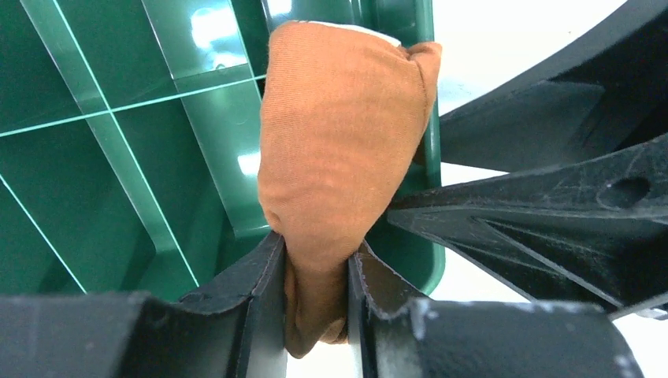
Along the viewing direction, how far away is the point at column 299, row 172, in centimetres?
About 10.4 centimetres.

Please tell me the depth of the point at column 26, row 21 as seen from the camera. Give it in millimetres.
Depth: 176 millimetres.

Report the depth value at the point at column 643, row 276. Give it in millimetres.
Approximately 95 millimetres.

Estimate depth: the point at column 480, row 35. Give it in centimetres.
That's 18.6 centimetres.

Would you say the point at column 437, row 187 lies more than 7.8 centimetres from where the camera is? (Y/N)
Y

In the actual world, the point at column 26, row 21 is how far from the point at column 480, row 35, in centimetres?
That's roughly 24.2 centimetres.

